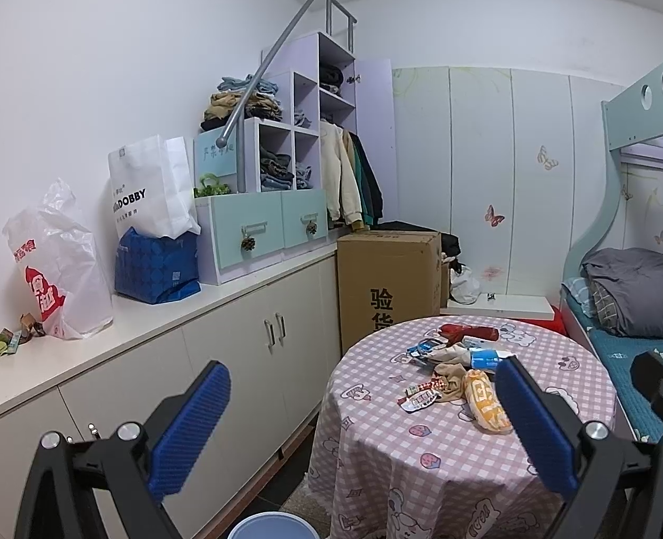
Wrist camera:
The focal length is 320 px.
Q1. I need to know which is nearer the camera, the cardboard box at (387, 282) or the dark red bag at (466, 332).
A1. The dark red bag

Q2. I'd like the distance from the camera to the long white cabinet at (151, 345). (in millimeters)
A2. About 681mm

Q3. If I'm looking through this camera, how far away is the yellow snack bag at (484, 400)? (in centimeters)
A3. About 41.8cm

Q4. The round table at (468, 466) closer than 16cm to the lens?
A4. No

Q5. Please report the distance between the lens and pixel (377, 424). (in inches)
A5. About 17.8in

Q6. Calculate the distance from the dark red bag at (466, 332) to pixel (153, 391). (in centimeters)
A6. About 73.9cm

